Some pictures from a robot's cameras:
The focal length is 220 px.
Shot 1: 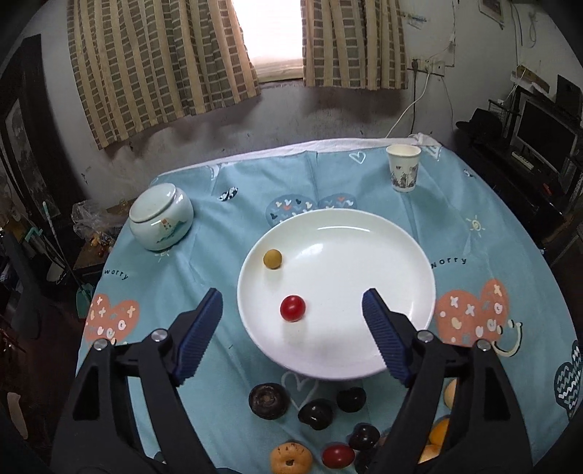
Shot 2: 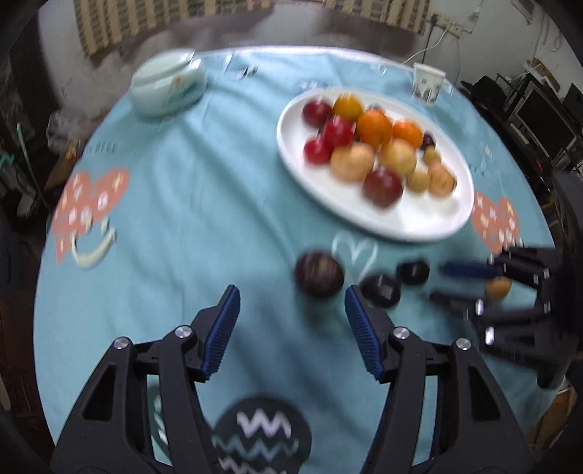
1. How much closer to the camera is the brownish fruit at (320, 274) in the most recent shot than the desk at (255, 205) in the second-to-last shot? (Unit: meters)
0.26 metres.
